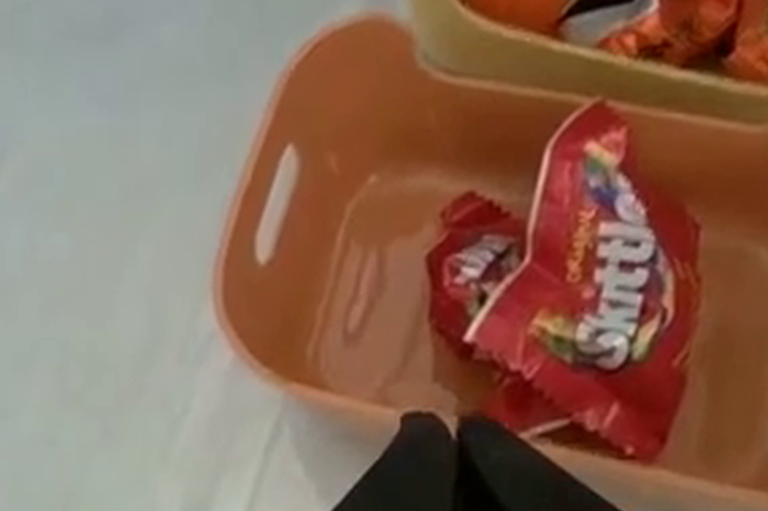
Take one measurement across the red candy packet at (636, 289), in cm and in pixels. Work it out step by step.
True size ≈ 4.5 cm
Opposite edges: (529, 243), (695, 315)
Apparent size = √((695 - 529)² + (315 - 243)²) = 181 px
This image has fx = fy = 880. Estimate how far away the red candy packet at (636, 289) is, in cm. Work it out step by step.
Distance from the camera = focal length × true size / apparent size = 880 × 4.5 / 181 = 21.9 cm
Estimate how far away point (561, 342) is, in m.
0.205
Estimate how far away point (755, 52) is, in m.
0.240
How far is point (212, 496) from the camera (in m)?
0.237
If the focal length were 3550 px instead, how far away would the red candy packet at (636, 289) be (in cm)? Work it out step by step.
Distance from the camera = focal length × true size / apparent size = 3550 × 4.5 / 181 = 88.3 cm
